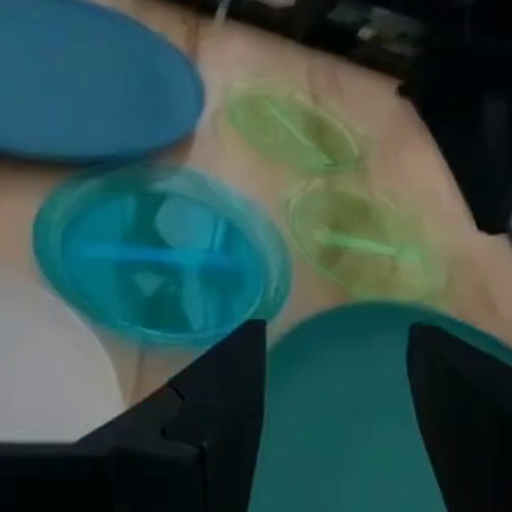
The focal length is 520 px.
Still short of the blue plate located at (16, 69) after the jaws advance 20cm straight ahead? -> yes
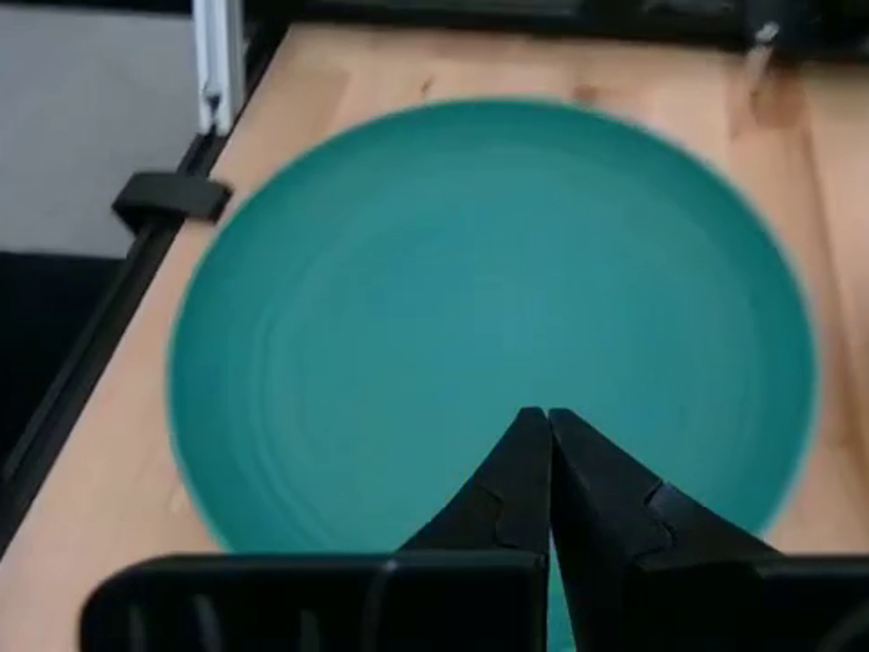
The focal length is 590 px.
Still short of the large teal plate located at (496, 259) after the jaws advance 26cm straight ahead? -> no
